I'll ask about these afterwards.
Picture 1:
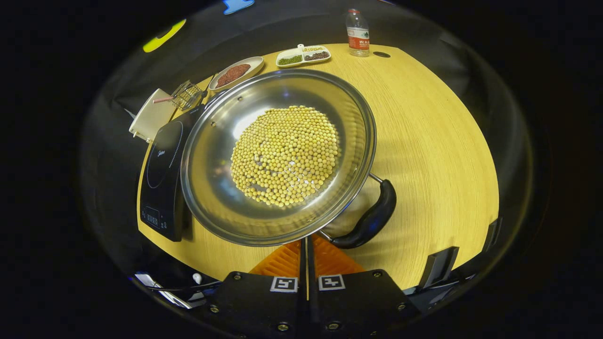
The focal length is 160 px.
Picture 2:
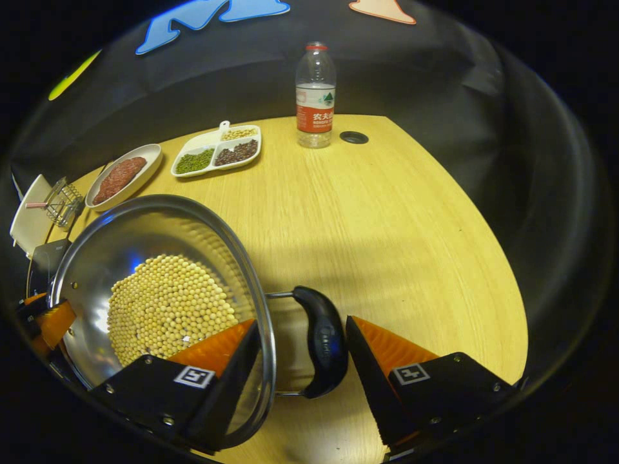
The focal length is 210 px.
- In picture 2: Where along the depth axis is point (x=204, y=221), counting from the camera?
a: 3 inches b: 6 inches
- b
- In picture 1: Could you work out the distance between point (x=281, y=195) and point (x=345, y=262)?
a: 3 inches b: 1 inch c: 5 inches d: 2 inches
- c
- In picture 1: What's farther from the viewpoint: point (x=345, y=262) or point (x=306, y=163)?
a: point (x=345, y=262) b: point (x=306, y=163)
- b
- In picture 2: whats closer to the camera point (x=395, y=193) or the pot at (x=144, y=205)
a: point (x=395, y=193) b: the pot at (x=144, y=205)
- b
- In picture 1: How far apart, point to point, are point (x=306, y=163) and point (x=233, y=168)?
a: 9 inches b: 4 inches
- b
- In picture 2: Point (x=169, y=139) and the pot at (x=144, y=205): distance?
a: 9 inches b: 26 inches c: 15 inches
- c
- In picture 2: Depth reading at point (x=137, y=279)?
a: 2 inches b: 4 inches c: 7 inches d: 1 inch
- c
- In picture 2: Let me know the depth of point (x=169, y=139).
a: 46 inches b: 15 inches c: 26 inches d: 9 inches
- b
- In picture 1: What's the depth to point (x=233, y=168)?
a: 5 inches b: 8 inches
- b
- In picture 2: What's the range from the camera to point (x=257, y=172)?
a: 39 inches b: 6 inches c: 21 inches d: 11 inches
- d
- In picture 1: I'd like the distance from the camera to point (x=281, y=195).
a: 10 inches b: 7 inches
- b
